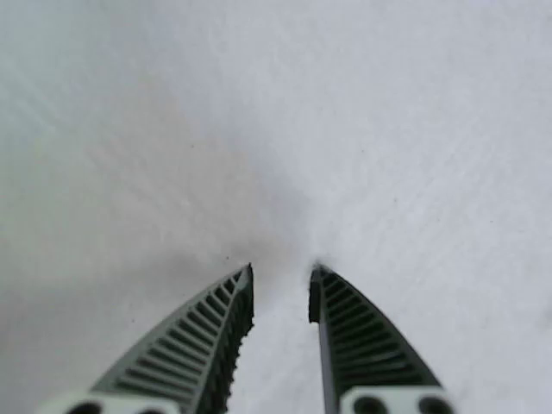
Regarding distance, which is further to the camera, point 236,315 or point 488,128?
point 488,128

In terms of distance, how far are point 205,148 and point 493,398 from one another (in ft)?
0.456

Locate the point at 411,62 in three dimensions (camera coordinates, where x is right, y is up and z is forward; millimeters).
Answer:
(51, 55, 148)

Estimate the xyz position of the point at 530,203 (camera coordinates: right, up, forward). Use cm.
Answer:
(9.5, 0.2, 14.7)

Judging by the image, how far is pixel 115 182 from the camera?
13.9 centimetres

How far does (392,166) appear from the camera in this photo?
14.5 cm

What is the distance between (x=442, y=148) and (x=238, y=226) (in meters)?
0.081

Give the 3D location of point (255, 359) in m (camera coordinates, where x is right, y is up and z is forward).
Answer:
(-0.008, -0.053, 0.138)

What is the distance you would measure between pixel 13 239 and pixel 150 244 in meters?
0.048

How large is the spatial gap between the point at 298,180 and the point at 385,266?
0.045 m

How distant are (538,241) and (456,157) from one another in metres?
0.044

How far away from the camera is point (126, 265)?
13.8 centimetres

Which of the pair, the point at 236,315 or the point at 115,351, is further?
the point at 115,351

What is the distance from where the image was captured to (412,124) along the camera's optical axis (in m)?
0.146

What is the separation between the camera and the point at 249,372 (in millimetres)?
138

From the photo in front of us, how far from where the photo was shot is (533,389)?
143 mm

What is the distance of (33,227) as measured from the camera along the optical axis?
0.137m

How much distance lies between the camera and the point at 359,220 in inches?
5.62

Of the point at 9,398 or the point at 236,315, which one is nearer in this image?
the point at 236,315

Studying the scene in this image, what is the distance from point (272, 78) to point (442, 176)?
7.3 centimetres

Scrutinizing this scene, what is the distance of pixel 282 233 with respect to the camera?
0.141 metres
